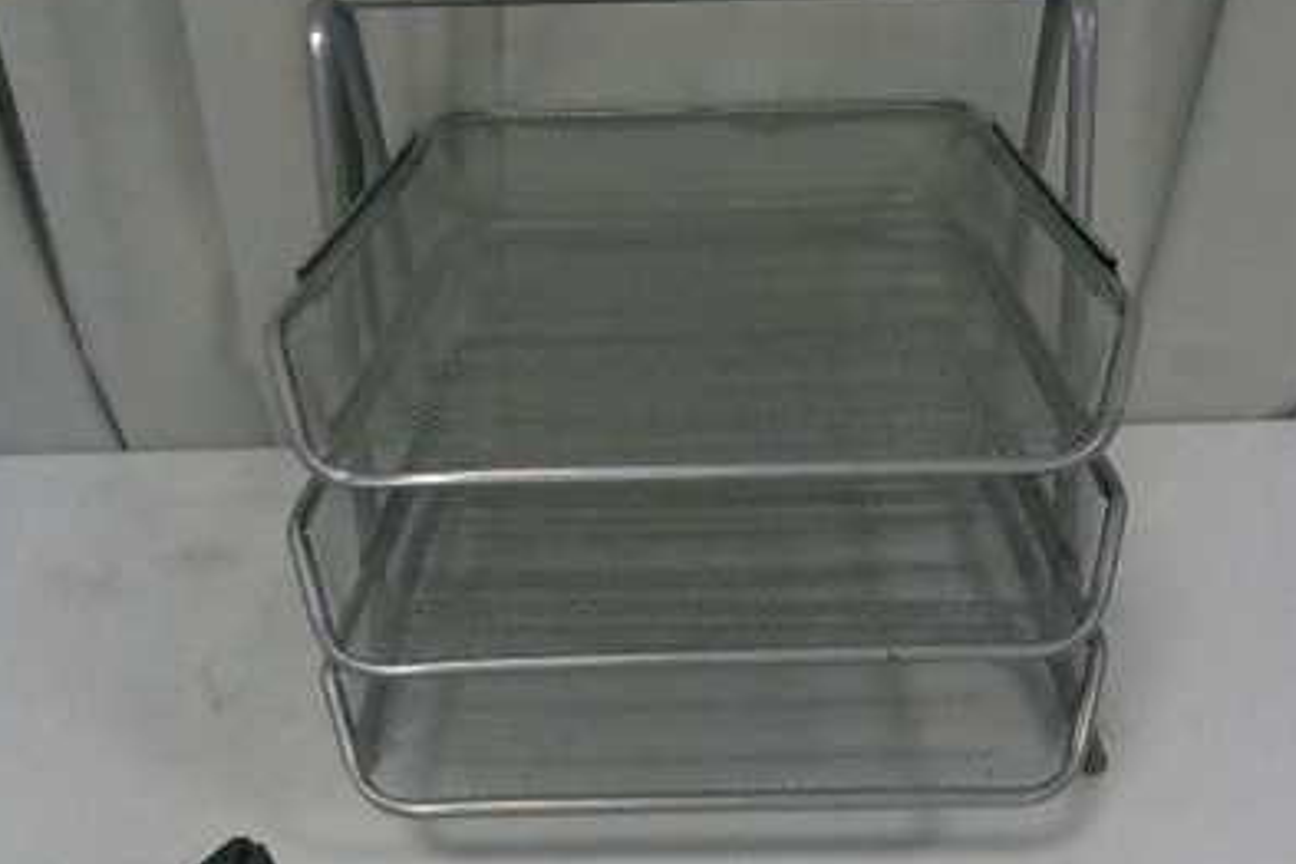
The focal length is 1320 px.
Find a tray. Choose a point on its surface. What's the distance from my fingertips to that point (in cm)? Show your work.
Where the fingertips would meet: pixel (754, 845), depth: about 10.0 cm
Tray: pixel (572, 239), depth: about 67.6 cm
Ahead = object depth - fingertip depth = 67.6 - 10.0 = 57.6 cm
Right of the fingertips: about -4.9 cm
Down from the fingertips: about -18.3 cm
Straight-line distance = sqrt(ahead^2 + right^2 + down^2) = sqrt(57.6^2 + (-4.9)^2 + (-18.3)^2) = 60.6 cm
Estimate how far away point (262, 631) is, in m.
0.589
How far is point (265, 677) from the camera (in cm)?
56.0
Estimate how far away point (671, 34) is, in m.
0.621
